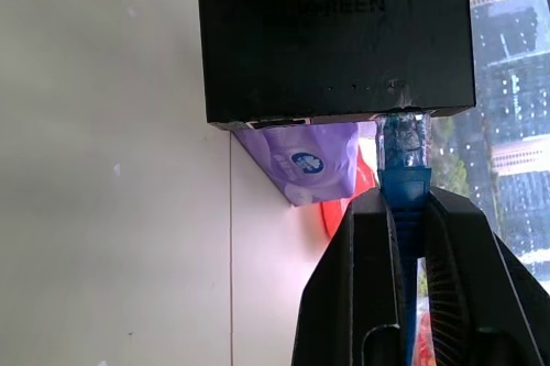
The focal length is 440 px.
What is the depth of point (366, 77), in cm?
8.4
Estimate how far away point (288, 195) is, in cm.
41.1
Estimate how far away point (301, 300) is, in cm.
6.7
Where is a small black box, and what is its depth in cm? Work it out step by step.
Position in the image: (369, 47)
Edges: (201, 20), (469, 3)
Size in the image = √((469 − 201)² + (20 − 3)²) = 269 px
Physical size ≈ 5.3 cm
Depth = focal length × physical size ÷ size in the image = 440 × 5.3 ÷ 269 = 8.7 cm
